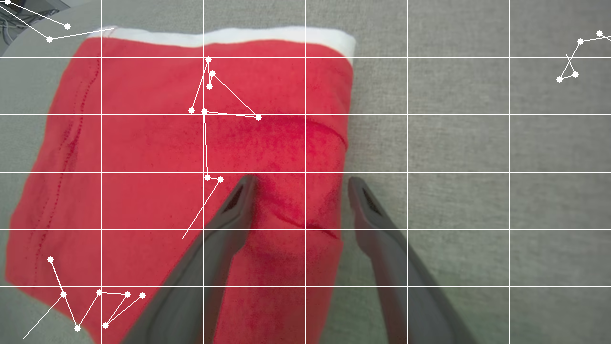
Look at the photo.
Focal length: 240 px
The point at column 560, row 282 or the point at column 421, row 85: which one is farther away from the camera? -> the point at column 421, row 85
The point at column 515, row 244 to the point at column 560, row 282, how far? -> around 2.2 cm
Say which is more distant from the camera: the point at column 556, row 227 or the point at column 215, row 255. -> the point at column 556, row 227
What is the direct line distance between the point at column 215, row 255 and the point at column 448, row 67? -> around 14.3 cm
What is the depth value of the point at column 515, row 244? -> around 9.8 cm
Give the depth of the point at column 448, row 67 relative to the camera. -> around 12.6 cm
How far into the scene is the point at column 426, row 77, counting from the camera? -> around 12.7 cm
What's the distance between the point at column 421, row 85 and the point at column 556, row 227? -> around 8.9 cm
